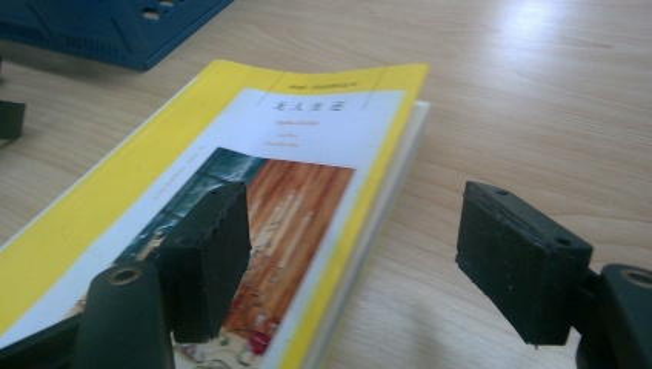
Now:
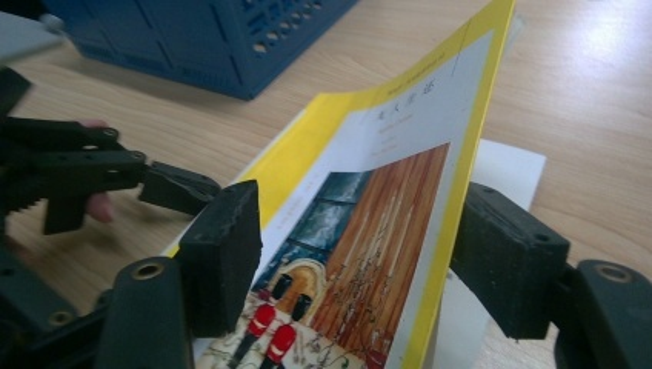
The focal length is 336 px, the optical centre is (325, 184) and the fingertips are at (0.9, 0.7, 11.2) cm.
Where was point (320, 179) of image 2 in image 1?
[206, 152]
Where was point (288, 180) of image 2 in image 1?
[170, 149]
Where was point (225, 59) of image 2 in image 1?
[105, 22]
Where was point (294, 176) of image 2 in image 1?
[177, 144]
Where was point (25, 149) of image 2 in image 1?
out of view
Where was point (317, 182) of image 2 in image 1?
[202, 155]
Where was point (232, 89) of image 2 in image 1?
[123, 59]
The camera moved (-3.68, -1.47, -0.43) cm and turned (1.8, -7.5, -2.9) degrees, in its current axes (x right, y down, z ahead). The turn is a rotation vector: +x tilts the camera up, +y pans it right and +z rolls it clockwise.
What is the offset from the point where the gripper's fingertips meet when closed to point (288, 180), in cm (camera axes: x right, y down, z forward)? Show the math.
Same point in image 1: (170, 149)
Lens distortion: small
Without the rotation = (170, 149) rotated by (-1.8, 7.5, 2.9) degrees = (223, 155)
Shift in x = 223 - 288 = -65 px
Pixels from centre = 223 - 325 = -102 px
Depth = (focal length * move right - pixels from centre * move ahead) / shift = (336 * (-3.68) - (-102) * (-0.43)) / (-65) = (-1236.48 - 43.86) / (-65) = -1280.34 / (-65) = 19.7 cm
Right of the camera = (x - centre x) * depth / focal length = (288 - 325) * 19.7 / 336 = -2.2 cm
Down from the camera = (y - centre y) * depth / focal length = (180 - 184) * 19.7 / 336 = -0.2 cm
From the fingertips = (right, down, depth) - fingertips = (-2.2, -0.2, 19.7) - (0.9, 0.7, 11.2) = (-3.1, -0.9, 8.5) cm
Between the fingers? no
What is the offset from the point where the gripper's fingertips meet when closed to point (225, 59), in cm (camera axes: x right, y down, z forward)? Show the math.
Same point in image 1: (105, 22)
Lens distortion: small
Without the rotation = (105, 22) rotated by (-1.8, 7.5, 2.9) degrees = (173, 37)
Shift in x = 173 - 225 = -52 px
Pixels from centre = 173 - 325 = -152 px
Depth = (focal length * move right - pixels from centre * move ahead) / shift = (336 * (-3.68) - (-152) * (-0.43)) / (-52) = (-1236.48 - 65.36) / (-52) = -1301.84 / (-52) = 25.0 cm
Right of the camera = (x - centre x) * depth / focal length = (225 - 325) * 25.0 / 336 = -7.4 cm
Down from the camera = (y - centre y) * depth / focal length = (59 - 184) * 25.0 / 336 = -9.3 cm
From the fingertips = (right, down, depth) - fingertips = (-7.4, -9.3, 25.0) - (0.9, 0.7, 11.2) = (-8.3, -10.0, 13.8) cm
Between the fingers? no
